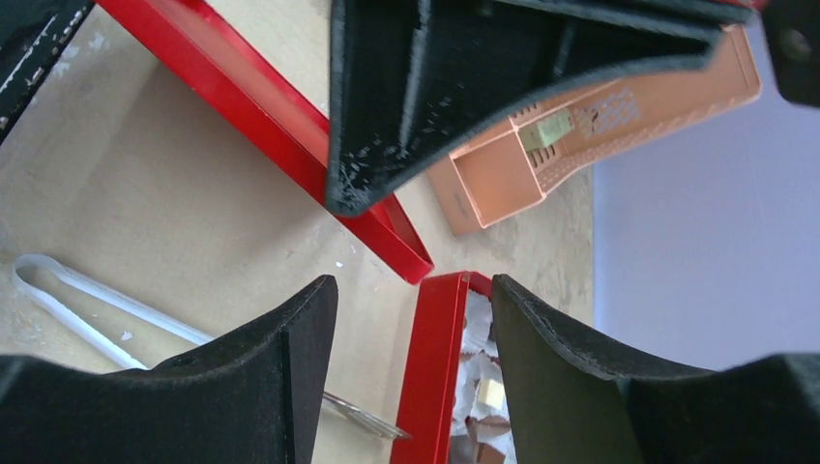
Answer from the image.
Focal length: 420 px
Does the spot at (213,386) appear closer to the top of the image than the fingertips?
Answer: No.
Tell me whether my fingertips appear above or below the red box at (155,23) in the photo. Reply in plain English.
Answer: The fingertips appear below the red box at (155,23) in the photo.
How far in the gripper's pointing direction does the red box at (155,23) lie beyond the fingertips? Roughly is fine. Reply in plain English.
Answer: Looks like 4 centimetres.
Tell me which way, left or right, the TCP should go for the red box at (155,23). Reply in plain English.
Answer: Confirmed: left.
